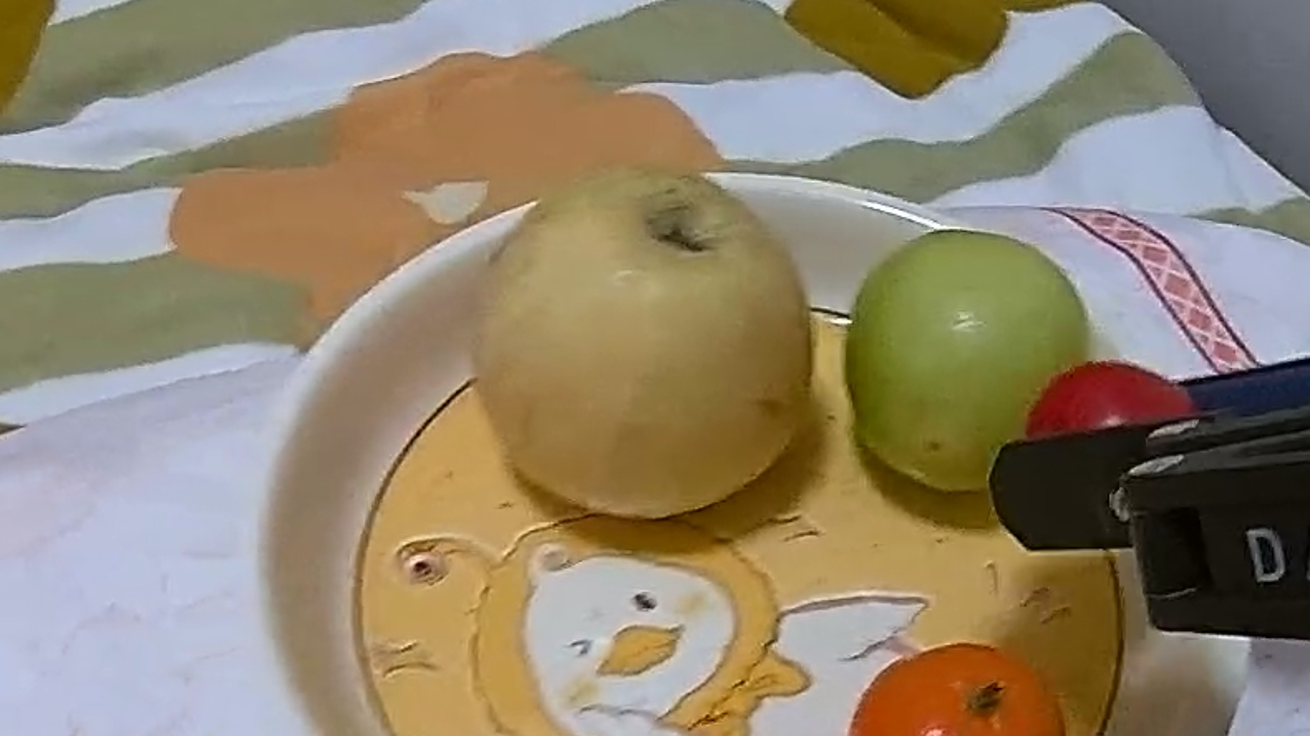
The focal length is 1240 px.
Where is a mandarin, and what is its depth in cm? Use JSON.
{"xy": [959, 706], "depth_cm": 19.8}
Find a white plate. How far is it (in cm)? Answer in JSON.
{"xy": [314, 566], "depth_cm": 24.4}
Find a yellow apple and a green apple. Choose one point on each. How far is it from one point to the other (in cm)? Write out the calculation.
Yellow apple: pixel (642, 345), depth ≈ 22.7 cm
Green apple: pixel (959, 353), depth ≈ 23.7 cm
Gap across the image ≈ 6.5 cm
Depth gap = 23.7 - 22.7 = 1.0 cm
Distance = √(gap across the image² + depth gap²) = √(6.5² + 1.0²) = 6.6 cm
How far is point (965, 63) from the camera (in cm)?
66.7
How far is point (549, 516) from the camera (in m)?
0.266
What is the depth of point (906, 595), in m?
0.248
